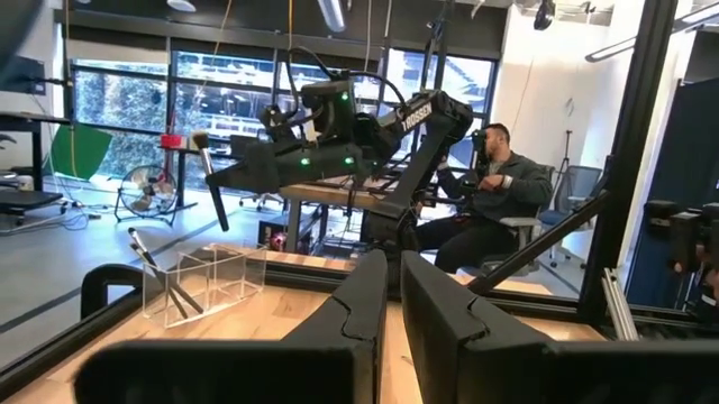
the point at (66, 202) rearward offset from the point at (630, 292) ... 1.16 m.
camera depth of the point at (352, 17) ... 4.05 m.
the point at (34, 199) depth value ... 3.30 m.
